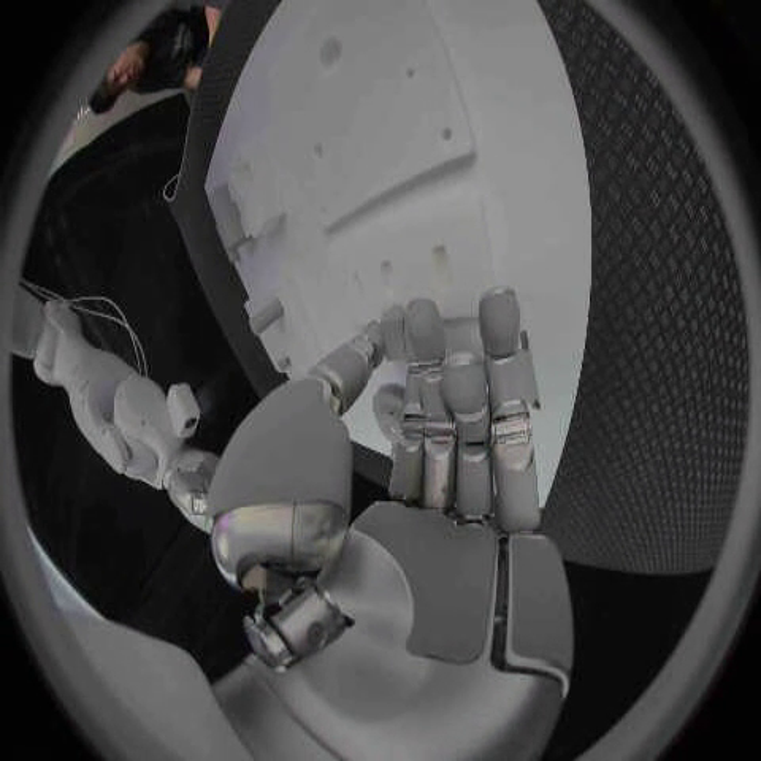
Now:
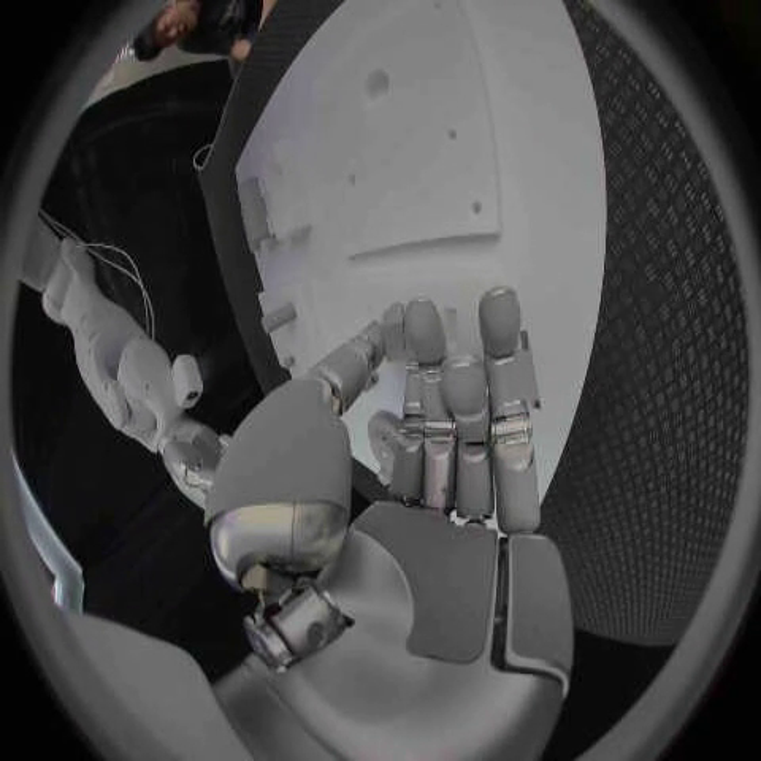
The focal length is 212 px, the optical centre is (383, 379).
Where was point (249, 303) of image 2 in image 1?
[238, 318]
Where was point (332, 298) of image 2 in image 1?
[316, 280]
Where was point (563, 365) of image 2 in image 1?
[566, 276]
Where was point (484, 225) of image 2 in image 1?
[458, 148]
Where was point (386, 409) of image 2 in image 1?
[392, 383]
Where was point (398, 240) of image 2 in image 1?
[374, 192]
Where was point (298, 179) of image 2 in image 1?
[267, 170]
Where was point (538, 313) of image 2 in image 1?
[530, 227]
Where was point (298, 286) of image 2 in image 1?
[282, 278]
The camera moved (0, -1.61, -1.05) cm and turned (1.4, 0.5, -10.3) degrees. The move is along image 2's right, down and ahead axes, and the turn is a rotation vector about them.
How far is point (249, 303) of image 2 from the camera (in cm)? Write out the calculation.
Same point in image 1: (238, 318)
Lens distortion: too large to triangulate
Depth ~ 35.5 cm
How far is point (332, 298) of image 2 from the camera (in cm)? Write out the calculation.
Same point in image 1: (316, 280)
Lens distortion: too large to triangulate
Depth ~ 18.2 cm
